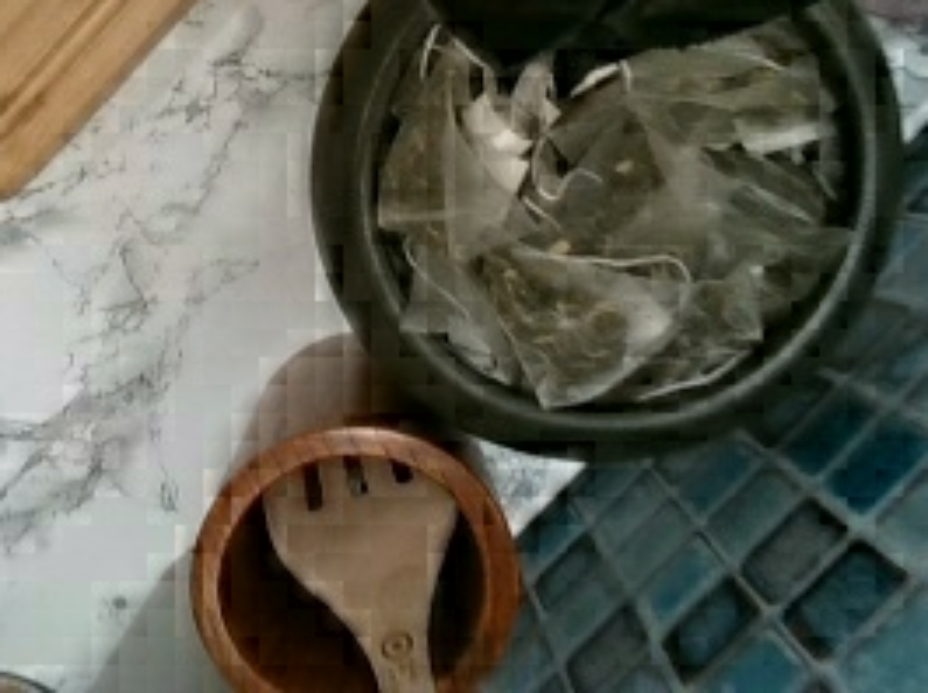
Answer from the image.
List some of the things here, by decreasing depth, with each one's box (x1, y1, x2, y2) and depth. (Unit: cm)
1. slotted wooden spatula: [263, 458, 455, 693], 34.3 cm
2. brown wooden bowl: [193, 427, 522, 693], 32.0 cm

